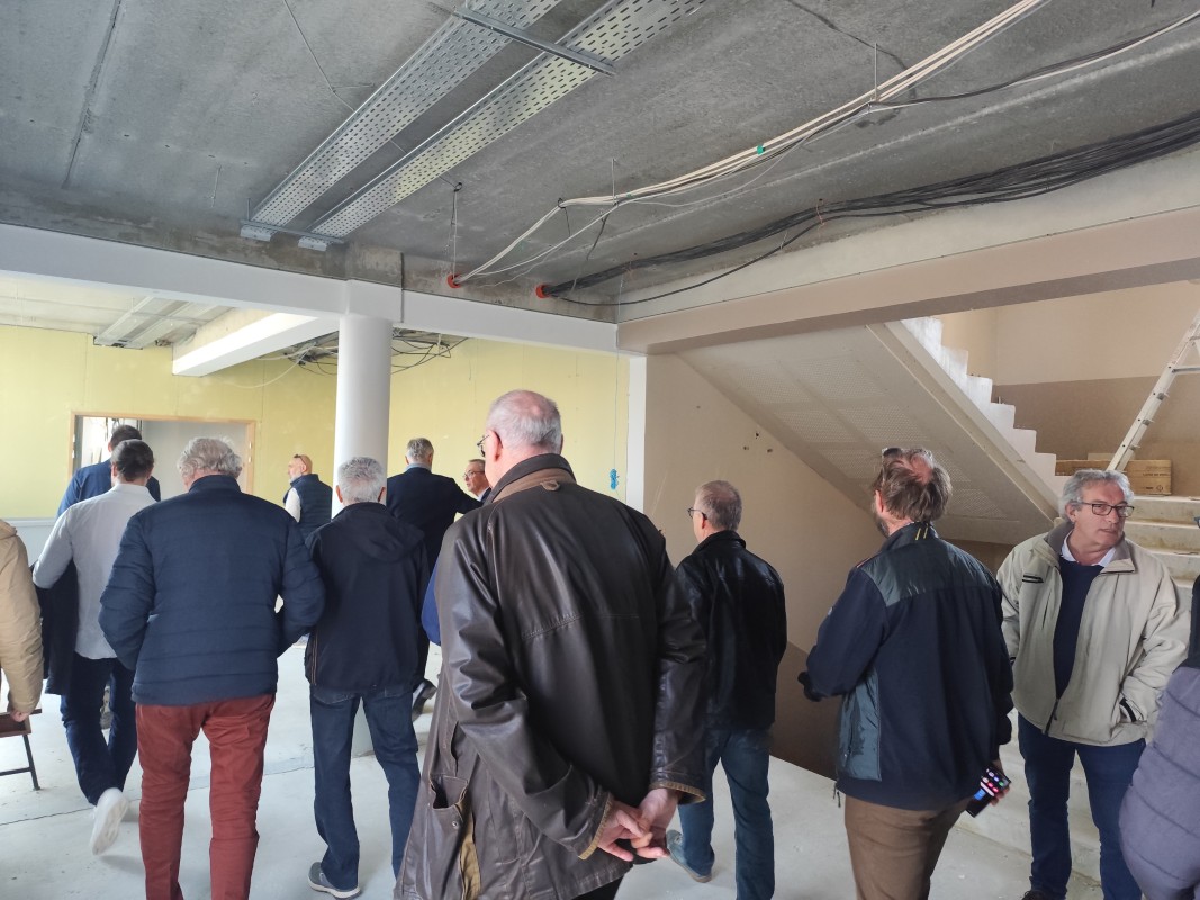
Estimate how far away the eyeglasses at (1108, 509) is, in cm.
276.5
